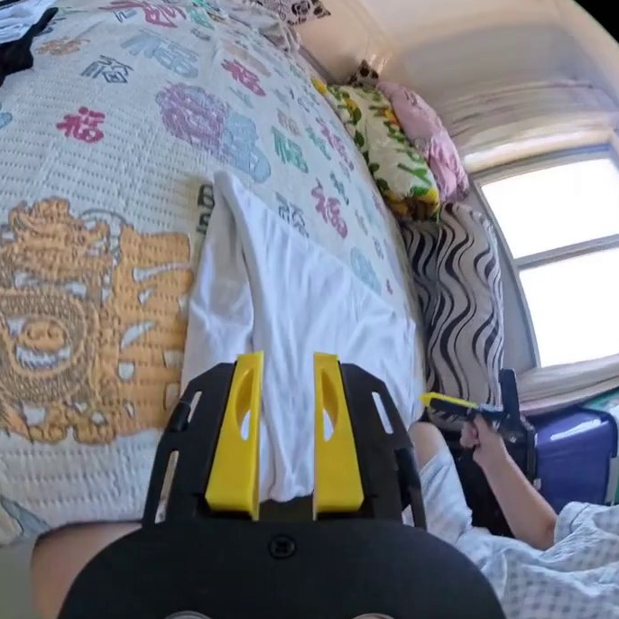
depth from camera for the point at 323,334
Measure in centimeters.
32.4
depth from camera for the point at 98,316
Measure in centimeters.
12.8
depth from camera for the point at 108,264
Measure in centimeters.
14.3
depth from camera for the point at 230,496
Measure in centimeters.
5.3
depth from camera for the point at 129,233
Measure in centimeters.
16.3
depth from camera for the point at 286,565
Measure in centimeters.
3.4
